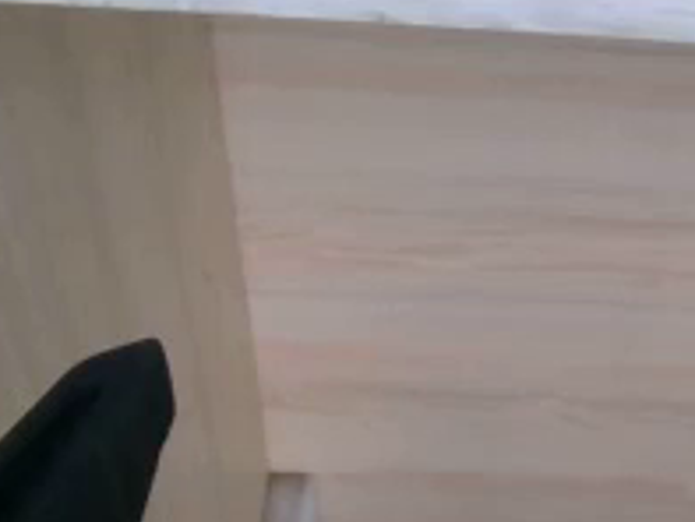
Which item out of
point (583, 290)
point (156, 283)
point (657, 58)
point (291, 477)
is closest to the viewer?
point (156, 283)

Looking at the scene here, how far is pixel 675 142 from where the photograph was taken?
0.877 meters

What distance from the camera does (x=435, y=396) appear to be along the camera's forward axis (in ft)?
3.475

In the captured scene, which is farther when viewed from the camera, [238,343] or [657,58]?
[238,343]

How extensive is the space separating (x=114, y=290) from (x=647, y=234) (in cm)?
45.3

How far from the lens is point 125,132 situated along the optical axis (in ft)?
2.182

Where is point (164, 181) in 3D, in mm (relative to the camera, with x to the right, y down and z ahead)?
(-103, -43, 740)

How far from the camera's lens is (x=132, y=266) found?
2.222 ft

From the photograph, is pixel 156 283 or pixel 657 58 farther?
pixel 657 58

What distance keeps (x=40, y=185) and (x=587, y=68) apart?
1.449ft

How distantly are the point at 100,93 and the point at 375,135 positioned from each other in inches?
12.11

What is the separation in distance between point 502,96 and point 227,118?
0.197 meters

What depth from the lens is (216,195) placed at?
887 millimetres

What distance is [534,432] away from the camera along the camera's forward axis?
1.076 m

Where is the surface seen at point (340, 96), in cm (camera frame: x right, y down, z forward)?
(-0.1, -11.3, 88.2)

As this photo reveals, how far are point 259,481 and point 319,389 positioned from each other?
10.2 centimetres

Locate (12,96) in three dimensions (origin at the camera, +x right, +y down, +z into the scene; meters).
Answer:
(-0.128, -0.062, 0.511)

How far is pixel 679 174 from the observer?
2.926 feet

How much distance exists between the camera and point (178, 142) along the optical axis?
2.557 ft

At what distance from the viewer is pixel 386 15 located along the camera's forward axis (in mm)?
282

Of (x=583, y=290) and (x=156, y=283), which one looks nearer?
(x=156, y=283)

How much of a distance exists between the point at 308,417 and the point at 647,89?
17.01 inches

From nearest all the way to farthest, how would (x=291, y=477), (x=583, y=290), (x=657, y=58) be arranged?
1. (x=657, y=58)
2. (x=583, y=290)
3. (x=291, y=477)
